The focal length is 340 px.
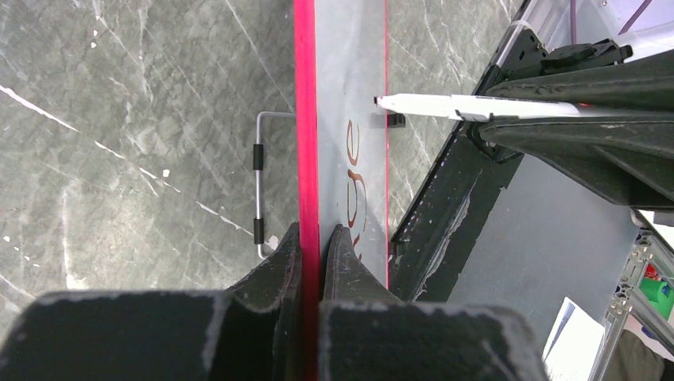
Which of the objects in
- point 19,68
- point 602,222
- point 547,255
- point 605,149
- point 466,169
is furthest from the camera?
point 602,222

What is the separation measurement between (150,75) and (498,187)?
461 mm

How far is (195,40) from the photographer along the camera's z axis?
32.2 cm

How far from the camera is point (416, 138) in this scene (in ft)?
1.436

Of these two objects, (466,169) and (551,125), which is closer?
(551,125)

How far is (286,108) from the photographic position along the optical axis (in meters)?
0.364

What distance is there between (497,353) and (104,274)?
0.353m

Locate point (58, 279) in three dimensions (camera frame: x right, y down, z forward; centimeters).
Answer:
(-23.6, 7.3, 28.8)

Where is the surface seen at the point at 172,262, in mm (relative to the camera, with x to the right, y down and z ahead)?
(-155, 66, 325)

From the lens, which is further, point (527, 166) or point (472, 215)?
point (527, 166)

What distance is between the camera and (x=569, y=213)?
1.914 ft

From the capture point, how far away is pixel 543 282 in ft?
1.842

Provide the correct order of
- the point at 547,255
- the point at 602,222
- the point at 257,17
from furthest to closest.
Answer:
1. the point at 602,222
2. the point at 547,255
3. the point at 257,17

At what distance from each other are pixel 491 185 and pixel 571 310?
1.015 ft

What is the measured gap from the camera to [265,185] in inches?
14.14

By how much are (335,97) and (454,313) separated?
0.113 m

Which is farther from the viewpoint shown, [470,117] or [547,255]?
[547,255]

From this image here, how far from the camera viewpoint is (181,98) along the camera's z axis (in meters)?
0.320

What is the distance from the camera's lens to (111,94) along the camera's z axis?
0.297 metres

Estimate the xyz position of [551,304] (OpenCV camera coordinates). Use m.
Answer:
(0.364, 0.189, 0.575)

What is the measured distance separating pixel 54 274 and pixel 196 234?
0.116 metres

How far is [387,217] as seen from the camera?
1.394ft

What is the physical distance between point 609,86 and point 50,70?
371 mm
